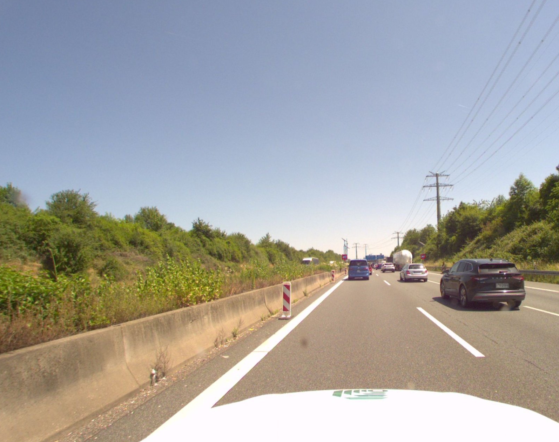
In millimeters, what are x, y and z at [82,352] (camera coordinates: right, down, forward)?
(-1983, 1376, 3968)

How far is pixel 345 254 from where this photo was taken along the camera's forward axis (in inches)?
2893

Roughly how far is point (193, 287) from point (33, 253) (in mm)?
34179

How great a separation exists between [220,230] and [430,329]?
72.8 metres

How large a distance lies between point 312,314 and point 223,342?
3.81 metres

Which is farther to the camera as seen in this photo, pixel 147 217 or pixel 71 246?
pixel 147 217

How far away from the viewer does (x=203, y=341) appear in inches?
245

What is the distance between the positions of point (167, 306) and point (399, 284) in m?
19.1

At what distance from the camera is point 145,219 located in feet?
193

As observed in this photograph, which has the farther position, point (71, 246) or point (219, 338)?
point (71, 246)

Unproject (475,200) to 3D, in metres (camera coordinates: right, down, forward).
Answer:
(45.20, -5.01, 72.02)

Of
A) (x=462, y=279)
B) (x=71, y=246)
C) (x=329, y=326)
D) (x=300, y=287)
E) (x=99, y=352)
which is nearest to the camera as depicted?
(x=99, y=352)

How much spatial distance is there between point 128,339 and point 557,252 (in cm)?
3217

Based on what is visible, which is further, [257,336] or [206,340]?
[257,336]

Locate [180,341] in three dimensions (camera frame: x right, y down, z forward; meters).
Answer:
(-1.49, 1.88, 5.63)

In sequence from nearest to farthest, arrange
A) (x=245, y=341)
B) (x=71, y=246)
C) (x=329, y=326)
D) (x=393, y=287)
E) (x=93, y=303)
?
(x=93, y=303) → (x=245, y=341) → (x=329, y=326) → (x=393, y=287) → (x=71, y=246)

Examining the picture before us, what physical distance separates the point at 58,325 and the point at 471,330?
6848 millimetres

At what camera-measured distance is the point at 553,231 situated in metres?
26.2

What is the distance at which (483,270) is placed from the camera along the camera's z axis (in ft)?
30.0

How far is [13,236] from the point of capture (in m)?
33.9

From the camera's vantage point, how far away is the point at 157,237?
167 feet

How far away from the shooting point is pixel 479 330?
6.33 metres

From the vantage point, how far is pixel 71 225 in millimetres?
40561
